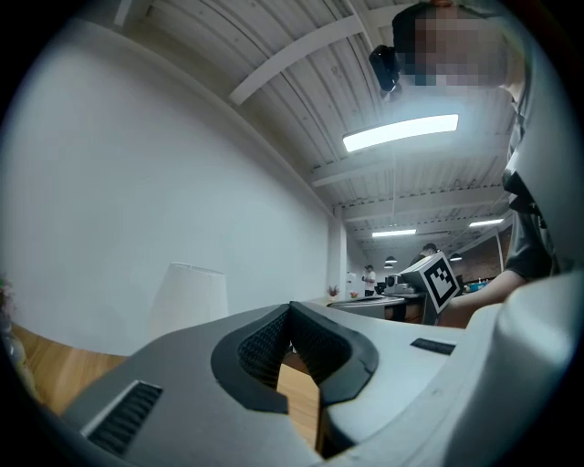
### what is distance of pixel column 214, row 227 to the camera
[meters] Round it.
Maybe 1.06 m.

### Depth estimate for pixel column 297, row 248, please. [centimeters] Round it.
Looks like 197 cm.

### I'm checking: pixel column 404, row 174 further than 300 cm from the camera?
Nope.

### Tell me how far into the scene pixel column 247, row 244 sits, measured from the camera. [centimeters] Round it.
Roughly 131 cm from the viewpoint.

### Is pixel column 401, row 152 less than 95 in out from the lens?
Yep.

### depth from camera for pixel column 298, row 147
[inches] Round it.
Approximately 73 in.

